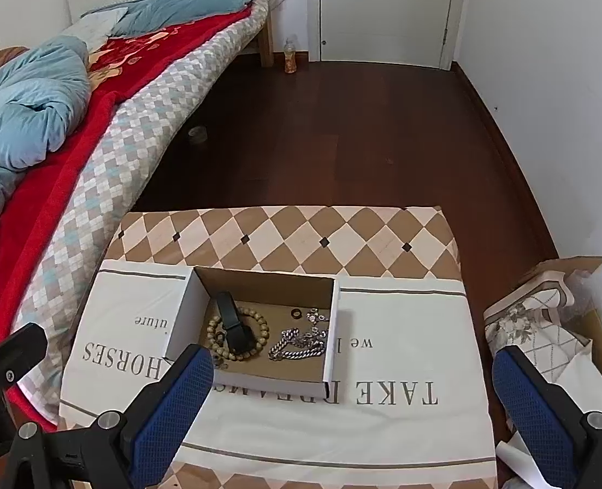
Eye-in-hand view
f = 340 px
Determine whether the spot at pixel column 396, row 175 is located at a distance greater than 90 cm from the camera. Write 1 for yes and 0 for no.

1

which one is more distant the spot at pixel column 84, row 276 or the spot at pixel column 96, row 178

the spot at pixel column 96, row 178

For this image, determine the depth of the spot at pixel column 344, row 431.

approx. 32.3 cm

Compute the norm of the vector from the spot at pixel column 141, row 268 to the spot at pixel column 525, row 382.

approx. 51.7 cm

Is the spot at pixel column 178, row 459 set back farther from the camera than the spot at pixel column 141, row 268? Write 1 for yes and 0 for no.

0

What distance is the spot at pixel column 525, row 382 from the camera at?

approx. 7.4 cm

